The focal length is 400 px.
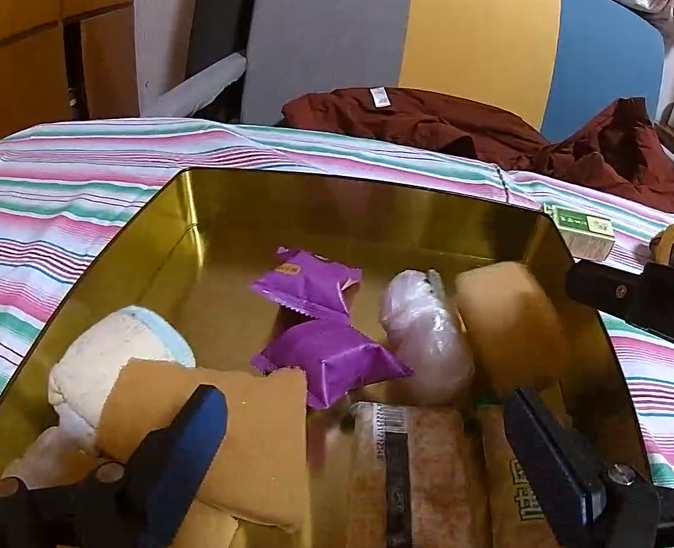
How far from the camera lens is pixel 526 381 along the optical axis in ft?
0.553

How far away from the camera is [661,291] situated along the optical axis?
83 millimetres

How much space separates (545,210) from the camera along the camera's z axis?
31.7cm

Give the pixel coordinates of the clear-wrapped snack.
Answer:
[423, 339]

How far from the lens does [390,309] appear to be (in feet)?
0.706

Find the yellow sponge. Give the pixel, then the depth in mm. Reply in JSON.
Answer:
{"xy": [511, 325], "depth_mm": 175}

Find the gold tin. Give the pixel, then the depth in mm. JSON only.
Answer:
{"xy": [367, 201], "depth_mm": 284}

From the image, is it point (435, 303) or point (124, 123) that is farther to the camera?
point (124, 123)

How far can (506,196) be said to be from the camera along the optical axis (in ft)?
1.236

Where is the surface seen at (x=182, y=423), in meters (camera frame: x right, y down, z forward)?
(-0.038, 0.036, 0.088)

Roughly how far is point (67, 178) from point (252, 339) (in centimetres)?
33.0

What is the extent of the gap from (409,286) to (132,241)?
0.567 ft

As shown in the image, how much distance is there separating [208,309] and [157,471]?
181mm

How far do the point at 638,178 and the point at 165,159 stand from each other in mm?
905

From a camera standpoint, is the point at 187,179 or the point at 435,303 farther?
the point at 187,179

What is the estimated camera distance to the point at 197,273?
271mm

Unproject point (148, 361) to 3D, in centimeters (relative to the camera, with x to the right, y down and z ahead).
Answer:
(-7.4, 3.4, 14.2)

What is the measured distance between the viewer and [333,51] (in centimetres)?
85.4

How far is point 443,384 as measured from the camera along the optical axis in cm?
18.2

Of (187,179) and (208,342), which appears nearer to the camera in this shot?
(208,342)
